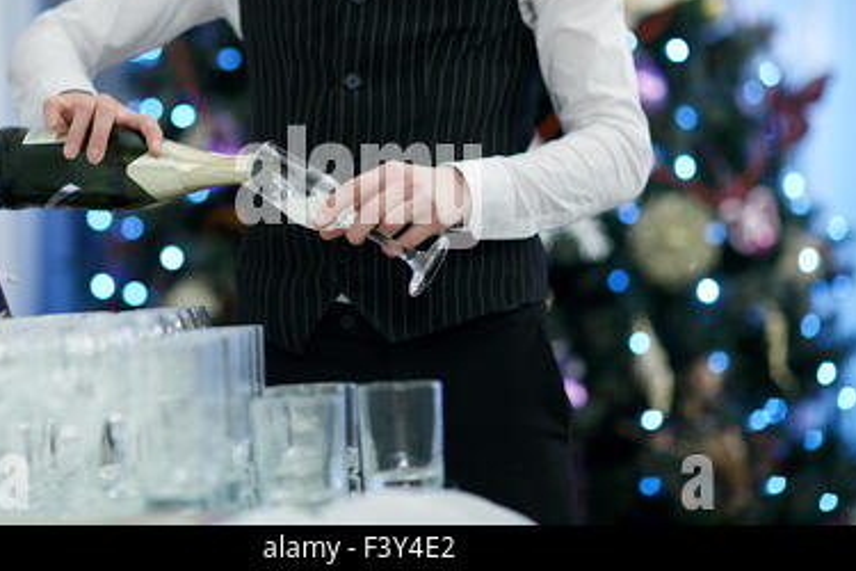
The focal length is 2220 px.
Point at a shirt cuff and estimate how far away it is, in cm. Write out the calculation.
Location: (489, 197)
Opposite edges: (482, 161), (494, 238)
Apparent span = √((494 − 482)² + (238 − 161)²) = 78 px
True span ≈ 8.5 cm
Depth = focal length × true span / apparent span = 2220 × 8.5 / 78 = 241.9 cm
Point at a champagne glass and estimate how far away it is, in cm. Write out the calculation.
Location: (313, 197)
Opposite edges: (254, 163), (437, 272)
Apparent span = √((437 − 254)² + (272 − 163)²) = 213 px
True span ≈ 22.1 cm
Depth = focal length × true span / apparent span = 2220 × 22.1 / 213 = 230.3 cm
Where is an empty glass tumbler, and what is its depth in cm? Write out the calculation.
Location: (402, 435)
Opposite edges: (400, 382), (402, 487)
Apparent span = √((402 − 400)² + (487 − 382)²) = 105 px
True span ≈ 9.3 cm
Depth = focal length × true span / apparent span = 2220 × 9.3 / 105 = 196.6 cm
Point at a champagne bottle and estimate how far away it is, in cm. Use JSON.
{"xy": [103, 181], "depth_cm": 241.8}
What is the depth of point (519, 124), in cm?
275.3
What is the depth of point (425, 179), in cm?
227.8
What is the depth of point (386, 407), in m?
1.965
